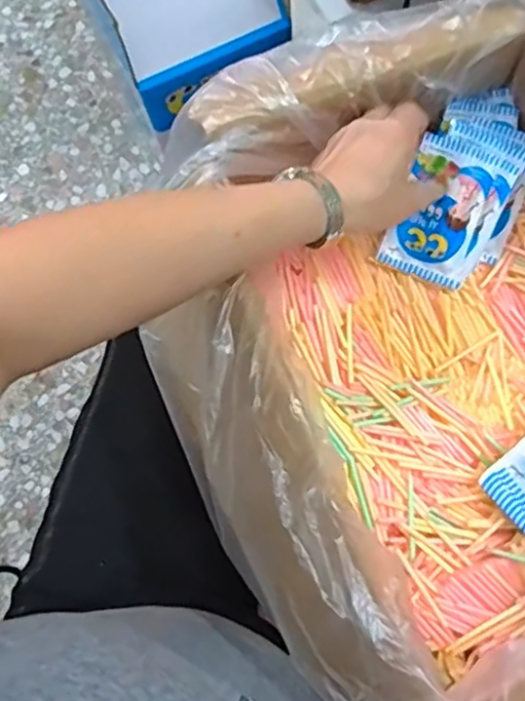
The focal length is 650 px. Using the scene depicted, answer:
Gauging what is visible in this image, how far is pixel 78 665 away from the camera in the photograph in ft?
0.811

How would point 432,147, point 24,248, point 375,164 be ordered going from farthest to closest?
point 432,147 > point 375,164 > point 24,248

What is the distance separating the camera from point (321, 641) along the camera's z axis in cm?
34.3

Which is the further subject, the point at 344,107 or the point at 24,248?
the point at 344,107

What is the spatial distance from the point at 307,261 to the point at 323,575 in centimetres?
25.5

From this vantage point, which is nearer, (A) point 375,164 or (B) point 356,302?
(A) point 375,164

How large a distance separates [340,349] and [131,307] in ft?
0.659

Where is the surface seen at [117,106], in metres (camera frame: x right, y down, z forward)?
(-0.267, -0.455, 1.215)

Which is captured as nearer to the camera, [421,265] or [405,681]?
[405,681]

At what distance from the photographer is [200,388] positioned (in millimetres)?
413

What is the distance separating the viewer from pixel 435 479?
0.472 m

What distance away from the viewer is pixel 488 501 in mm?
471

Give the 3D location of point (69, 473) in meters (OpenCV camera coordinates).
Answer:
(-0.163, 0.104, 0.571)

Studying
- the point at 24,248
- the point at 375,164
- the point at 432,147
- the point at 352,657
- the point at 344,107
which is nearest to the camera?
the point at 24,248

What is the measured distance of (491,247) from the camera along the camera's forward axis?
52.6 cm

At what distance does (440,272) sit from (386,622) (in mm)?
286

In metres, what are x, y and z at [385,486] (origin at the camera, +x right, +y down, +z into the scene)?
(0.090, 0.099, 0.469)

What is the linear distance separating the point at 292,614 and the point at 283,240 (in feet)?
0.683

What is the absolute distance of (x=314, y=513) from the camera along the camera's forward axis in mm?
351

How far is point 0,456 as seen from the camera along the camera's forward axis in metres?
1.098

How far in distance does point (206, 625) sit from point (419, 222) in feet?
1.093

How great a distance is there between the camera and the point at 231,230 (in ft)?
1.161

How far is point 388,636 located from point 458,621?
0.535 feet
